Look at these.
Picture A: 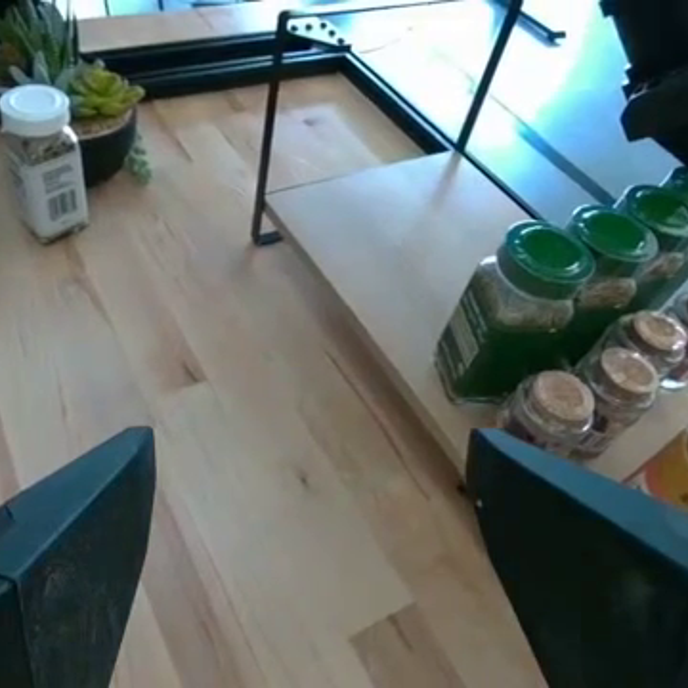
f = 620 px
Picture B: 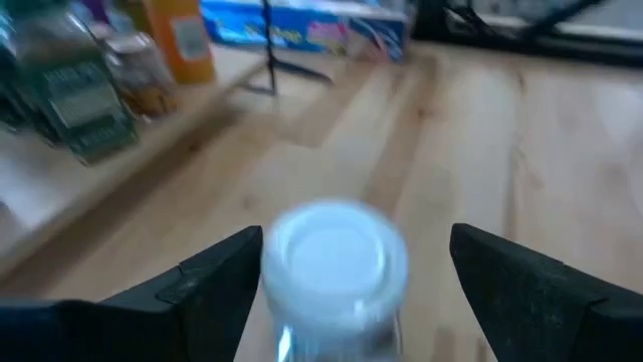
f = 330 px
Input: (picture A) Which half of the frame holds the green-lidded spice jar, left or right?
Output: right
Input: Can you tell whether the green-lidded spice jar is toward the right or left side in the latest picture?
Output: left
